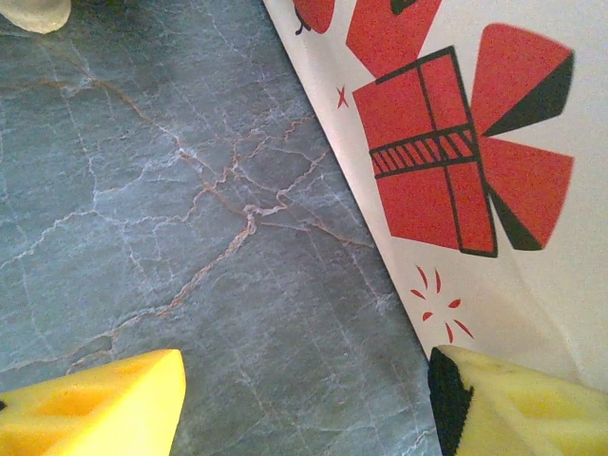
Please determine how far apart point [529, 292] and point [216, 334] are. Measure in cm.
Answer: 8.2 cm.
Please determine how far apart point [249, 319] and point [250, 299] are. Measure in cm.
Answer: 0.6 cm.
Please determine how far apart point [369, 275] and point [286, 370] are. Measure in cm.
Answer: 4.2 cm.
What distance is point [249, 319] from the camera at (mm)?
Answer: 114 mm.
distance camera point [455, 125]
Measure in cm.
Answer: 8.3 cm.
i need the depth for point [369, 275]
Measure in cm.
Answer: 12.9 cm.
